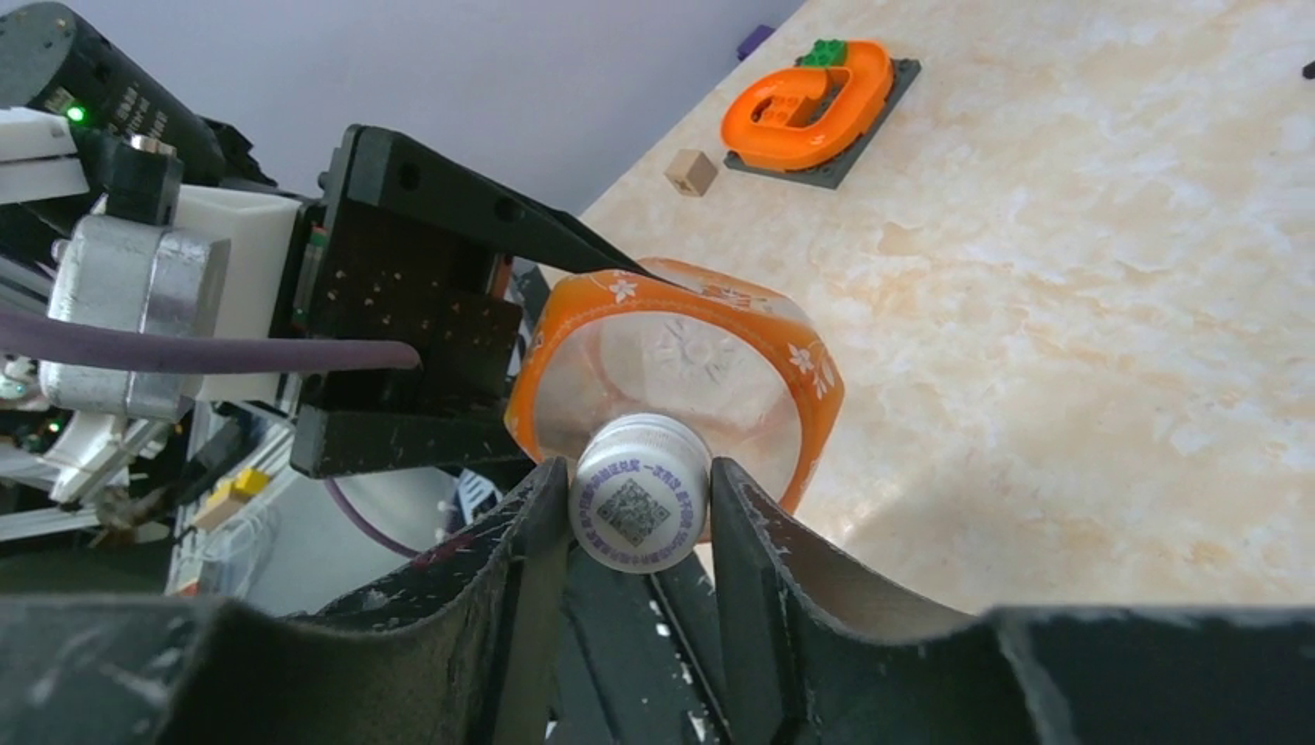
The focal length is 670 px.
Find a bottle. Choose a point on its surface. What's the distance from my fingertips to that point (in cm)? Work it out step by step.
Where the fingertips would meet: pixel (639, 470), depth ~ 14.9 cm
Bottle: pixel (678, 371), depth ~ 18.5 cm
Forward = object depth - fingertip depth = 18.5 - 14.9 = 3.6 cm
Right of the fingertips ~ 1.0 cm
Down from the fingertips ~ -2.2 cm
Distance = sqrt(forward**2 + right**2 + down**2) = sqrt(3.6**2 + 1.0**2 + (-2.2)**2) = 4.3 cm
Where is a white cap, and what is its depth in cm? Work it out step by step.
Position in the image: (636, 503)
Edges: (632, 572), (645, 413)
Span in the image = sqrt((645 - 632)**2 + (572 - 413)**2) = 160 px
True span ~ 3.4 cm
Distance from the camera = focal length * true span / span in the image = 670 * 3.4 / 160 = 14.2 cm
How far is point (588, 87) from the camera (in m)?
0.71
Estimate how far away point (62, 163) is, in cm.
13.9
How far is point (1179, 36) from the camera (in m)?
0.42
